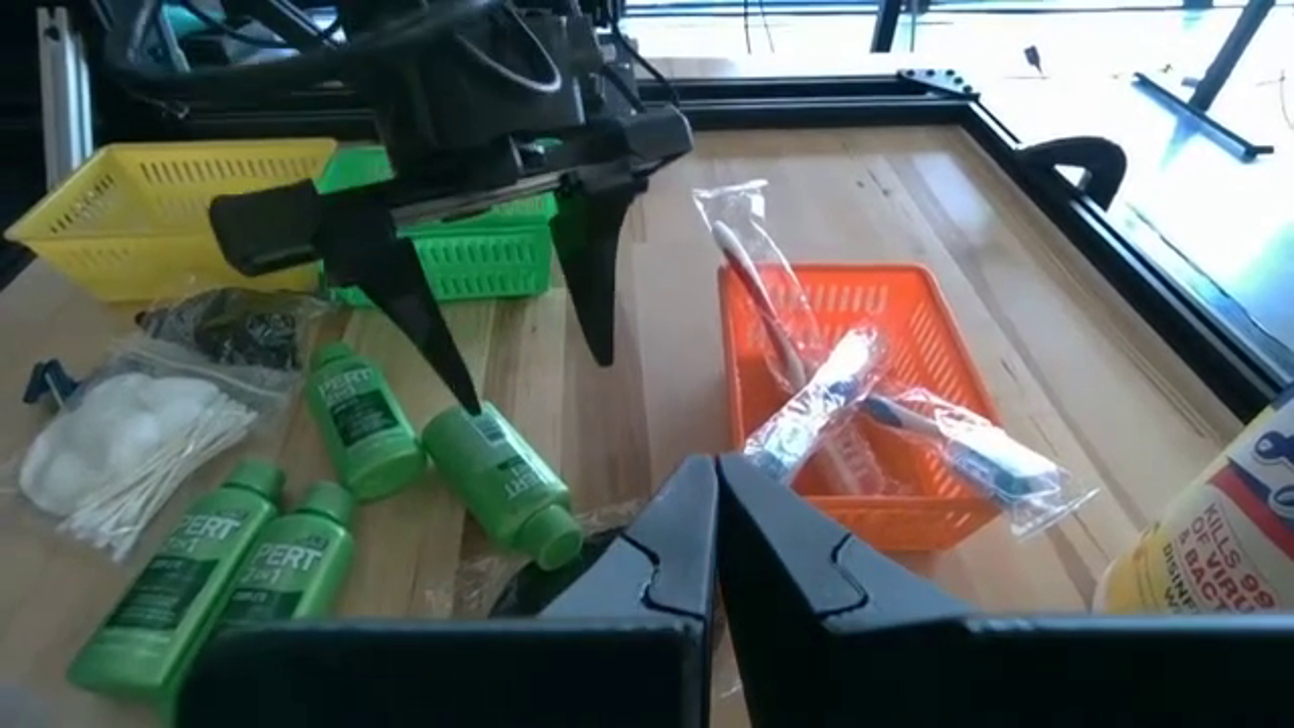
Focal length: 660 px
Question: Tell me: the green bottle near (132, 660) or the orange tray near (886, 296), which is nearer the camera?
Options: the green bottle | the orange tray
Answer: the green bottle

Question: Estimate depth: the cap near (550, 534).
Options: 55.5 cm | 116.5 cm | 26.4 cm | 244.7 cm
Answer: 26.4 cm

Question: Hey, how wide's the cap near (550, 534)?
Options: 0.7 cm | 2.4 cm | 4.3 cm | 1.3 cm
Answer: 2.4 cm

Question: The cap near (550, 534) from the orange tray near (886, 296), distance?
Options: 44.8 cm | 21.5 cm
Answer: 21.5 cm

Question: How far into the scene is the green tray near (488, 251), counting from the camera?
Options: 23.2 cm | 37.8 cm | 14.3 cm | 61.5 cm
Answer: 37.8 cm

